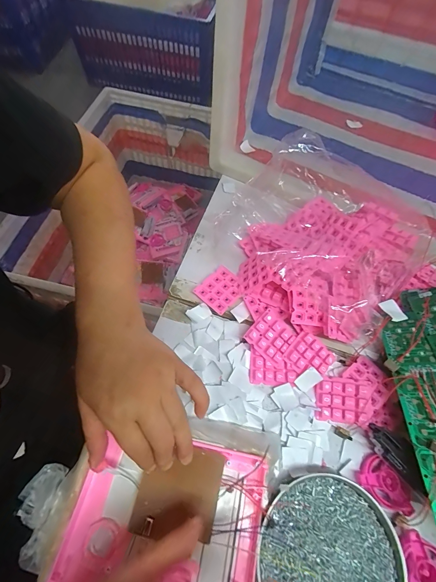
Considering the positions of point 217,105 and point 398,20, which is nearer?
point 217,105

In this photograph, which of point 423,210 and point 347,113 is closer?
point 423,210

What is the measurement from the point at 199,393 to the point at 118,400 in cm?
6.8

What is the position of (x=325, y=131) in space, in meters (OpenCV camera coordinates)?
(0.213, -0.316, 0.545)

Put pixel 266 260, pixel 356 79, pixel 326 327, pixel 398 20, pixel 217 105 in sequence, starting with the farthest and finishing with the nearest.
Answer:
pixel 356 79, pixel 398 20, pixel 217 105, pixel 266 260, pixel 326 327

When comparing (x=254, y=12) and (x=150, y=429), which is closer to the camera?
(x=150, y=429)

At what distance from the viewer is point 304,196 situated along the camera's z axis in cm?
44.6

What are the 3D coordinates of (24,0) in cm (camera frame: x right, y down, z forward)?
(-106.5, -159.9, 151.8)

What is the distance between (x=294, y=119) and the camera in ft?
1.820

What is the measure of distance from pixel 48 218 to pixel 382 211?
2.856 feet

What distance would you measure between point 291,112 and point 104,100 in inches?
31.56

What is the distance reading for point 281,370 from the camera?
34.4 centimetres

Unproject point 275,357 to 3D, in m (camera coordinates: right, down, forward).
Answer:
(0.071, 0.081, 0.338)

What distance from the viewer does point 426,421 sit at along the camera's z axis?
0.921ft

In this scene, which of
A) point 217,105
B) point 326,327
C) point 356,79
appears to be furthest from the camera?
point 356,79

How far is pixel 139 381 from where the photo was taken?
0.228m

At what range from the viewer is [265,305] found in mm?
362

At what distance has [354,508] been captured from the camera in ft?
0.917

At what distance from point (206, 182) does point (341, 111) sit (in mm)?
772

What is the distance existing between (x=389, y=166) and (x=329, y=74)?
0.293m

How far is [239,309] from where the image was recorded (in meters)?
0.365

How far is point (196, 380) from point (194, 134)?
42.58 inches

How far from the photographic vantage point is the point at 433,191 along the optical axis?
487 millimetres
